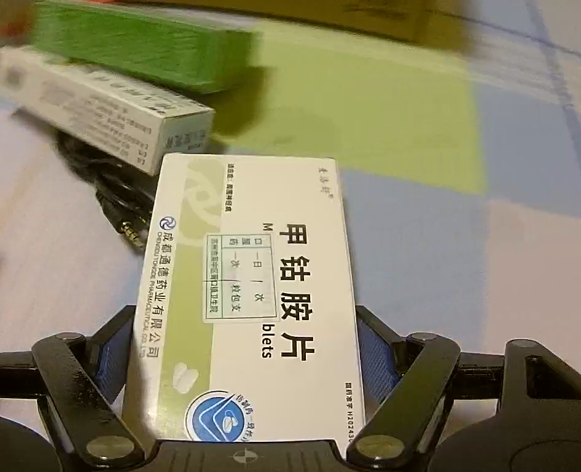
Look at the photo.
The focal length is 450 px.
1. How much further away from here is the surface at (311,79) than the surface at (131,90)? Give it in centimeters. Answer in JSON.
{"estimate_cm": 6.8}
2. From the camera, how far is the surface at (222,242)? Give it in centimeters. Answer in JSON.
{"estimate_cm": 13.2}
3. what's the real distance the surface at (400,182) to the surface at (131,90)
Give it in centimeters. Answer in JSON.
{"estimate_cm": 13.0}
